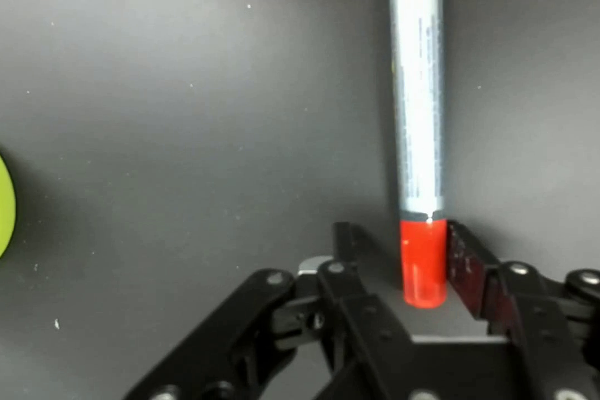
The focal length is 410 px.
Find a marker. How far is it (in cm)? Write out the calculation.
Pixel: (420, 139)
Edges: (397, 154), (441, 153)
Size in pixels = sqrt((441 - 397)**2 + (154 - 153)**2) = 44 px
Real size ~ 1.6 cm
Distance from the camera = focal length * real size / size in pixels = 410 * 1.6 / 44 = 14.9 cm
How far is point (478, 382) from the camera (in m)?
0.084
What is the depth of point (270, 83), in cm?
16.9
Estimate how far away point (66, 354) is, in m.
0.203
